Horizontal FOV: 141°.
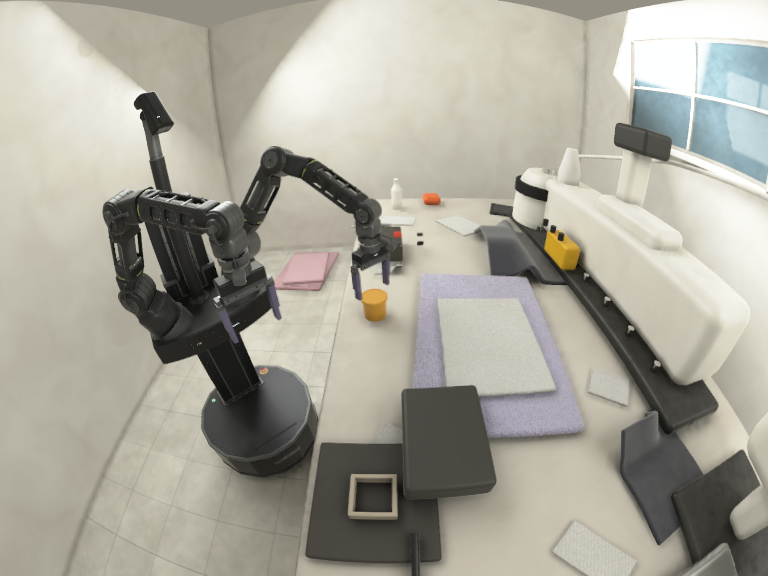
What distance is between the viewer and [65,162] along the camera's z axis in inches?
37.78

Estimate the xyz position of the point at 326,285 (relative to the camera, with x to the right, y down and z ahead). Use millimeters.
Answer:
(-506, -22, 2718)

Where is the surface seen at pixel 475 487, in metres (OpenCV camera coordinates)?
(0.171, 0.374, 0.485)

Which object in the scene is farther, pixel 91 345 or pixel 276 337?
pixel 276 337

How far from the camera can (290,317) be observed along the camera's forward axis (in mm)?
2352

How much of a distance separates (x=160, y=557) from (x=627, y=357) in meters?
2.099

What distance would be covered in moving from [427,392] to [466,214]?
1453 millimetres

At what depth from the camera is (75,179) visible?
106.0cm

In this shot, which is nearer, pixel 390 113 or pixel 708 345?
pixel 708 345

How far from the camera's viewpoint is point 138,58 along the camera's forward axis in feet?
4.248

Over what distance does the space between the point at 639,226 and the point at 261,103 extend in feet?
10.166

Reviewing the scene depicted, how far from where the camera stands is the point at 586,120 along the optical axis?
2.421 metres

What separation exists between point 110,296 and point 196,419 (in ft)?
3.087

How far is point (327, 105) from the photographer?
2.541 meters

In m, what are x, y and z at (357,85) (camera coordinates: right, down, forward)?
(-0.243, -1.854, 2.438)

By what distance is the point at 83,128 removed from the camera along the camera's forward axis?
1.030 m

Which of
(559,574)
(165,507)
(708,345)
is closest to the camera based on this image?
(559,574)

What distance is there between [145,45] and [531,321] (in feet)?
9.731

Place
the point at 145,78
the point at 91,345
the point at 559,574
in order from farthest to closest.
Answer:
the point at 145,78
the point at 91,345
the point at 559,574

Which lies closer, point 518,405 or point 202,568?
point 518,405

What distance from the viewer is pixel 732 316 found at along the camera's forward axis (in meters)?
0.445

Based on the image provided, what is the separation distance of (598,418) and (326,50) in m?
3.171

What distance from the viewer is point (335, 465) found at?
1.978 ft
